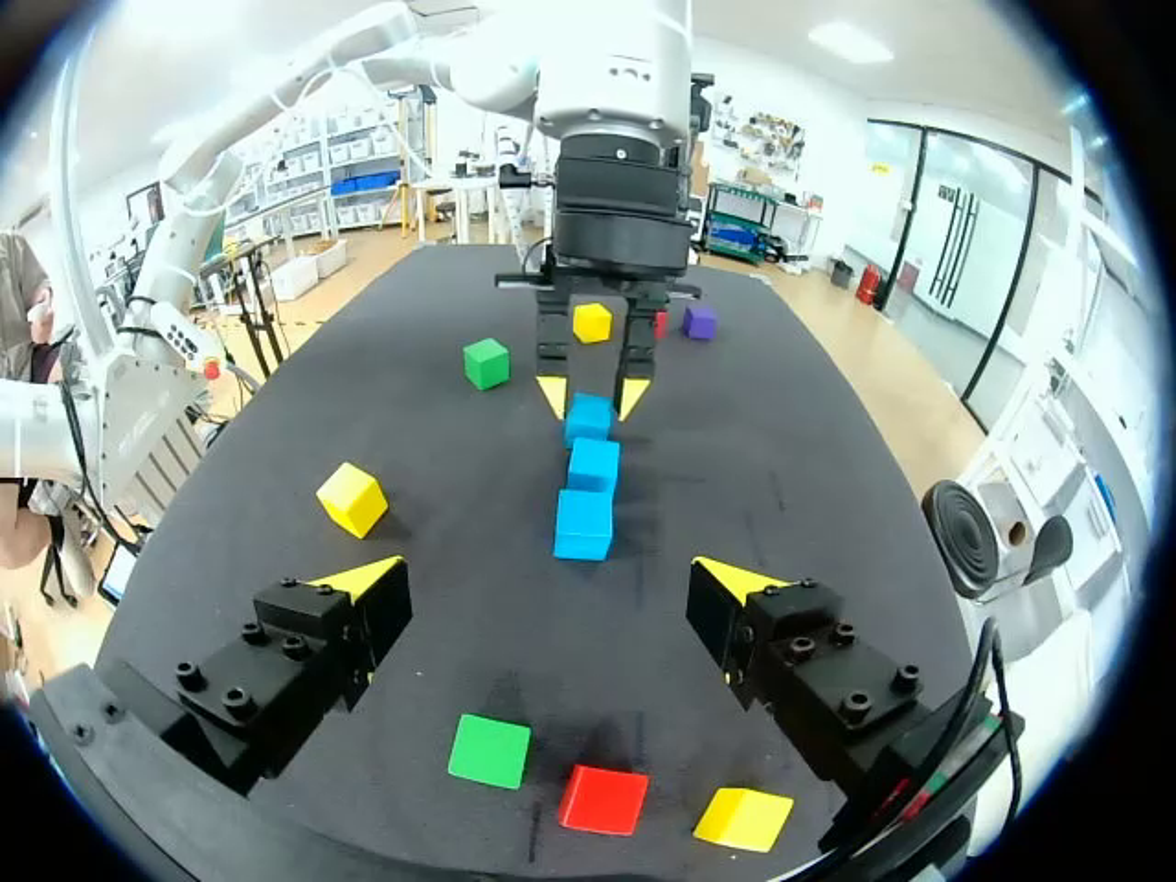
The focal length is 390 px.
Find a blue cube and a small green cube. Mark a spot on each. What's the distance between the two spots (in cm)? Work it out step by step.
Blue cube: at (581, 513), depth ≈ 21.1 cm
Small green cube: at (487, 359), depth ≈ 31.9 cm
Offset in the image plane ≈ 12.7 cm
Depth offset = 31.9 − 21.1 = 10.8 cm
Straight-line distance = √(offset in the image plane² + depth offset²) = √(12.7² + 10.8²) = 16.7 cm
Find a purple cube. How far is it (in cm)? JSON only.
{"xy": [701, 322], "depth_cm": 42.0}
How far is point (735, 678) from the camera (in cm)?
6.8
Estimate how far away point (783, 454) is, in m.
0.30
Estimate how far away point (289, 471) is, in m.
0.25
